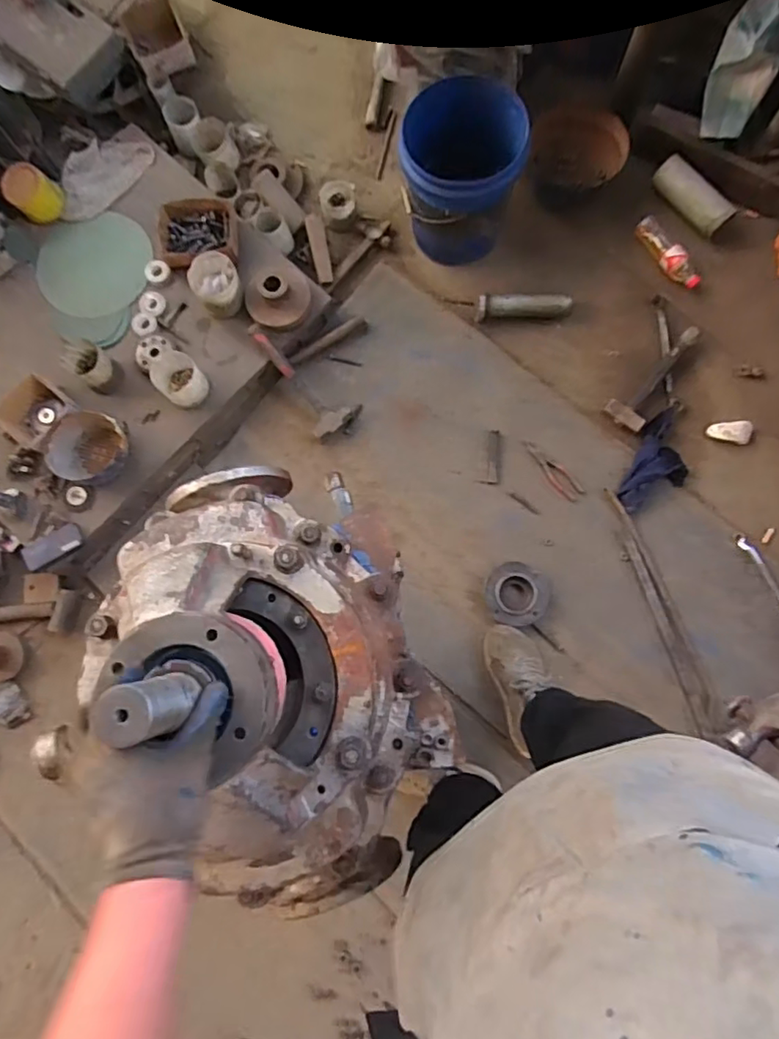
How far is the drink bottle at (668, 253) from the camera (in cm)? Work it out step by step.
Edges: (644, 218), (695, 289)
Real size across the line of sight ≈ 22.7 cm
Apparent size = √((695 − 644)² + (289 − 218)²) = 87 px
Focal length ≈ 580 px
Distance = focal length × real size / apparent size = 580 × 22.7 / 87 = 151.3 cm
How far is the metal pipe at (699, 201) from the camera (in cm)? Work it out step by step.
Edges: (658, 167), (723, 226)
Real size across the line of sight ≈ 22.6 cm
Apparent size = √((723 − 658)² + (226 − 167)²) = 88 px
Distance = focal length × real size / apparent size = 580 × 22.6 / 88 = 149.0 cm
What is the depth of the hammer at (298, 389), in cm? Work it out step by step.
Edges: (249, 331), (358, 417)
Real size across the line of sight ≈ 35.0 cm
Apparent size = √((358 − 249)² + (417 − 331)²) = 139 px
Distance = focal length × real size / apparent size = 580 × 35.0 / 139 = 146.0 cm
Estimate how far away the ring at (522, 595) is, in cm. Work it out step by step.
Edges: (518, 562), (518, 628)
Real size across the line of sight ≈ 15.8 cm
Apparent size = 628 − 562 = 66 px
Distance = focal length × real size / apparent size = 580 × 15.8 / 66 = 138.8 cm
